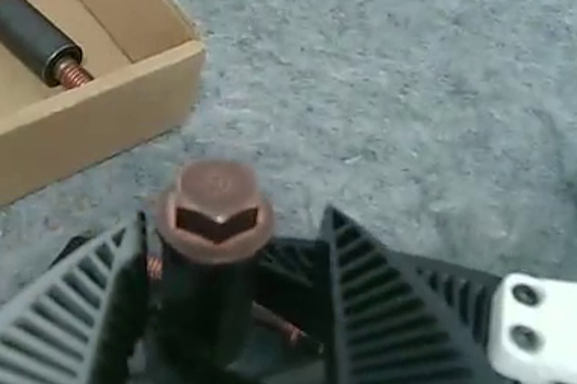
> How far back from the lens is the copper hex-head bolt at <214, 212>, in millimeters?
about 107 millimeters
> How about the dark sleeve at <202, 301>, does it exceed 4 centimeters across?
no
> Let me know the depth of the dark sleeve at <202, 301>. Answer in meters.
about 0.115 meters
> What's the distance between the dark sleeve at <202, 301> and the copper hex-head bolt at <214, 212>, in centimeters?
about 1.8 centimeters
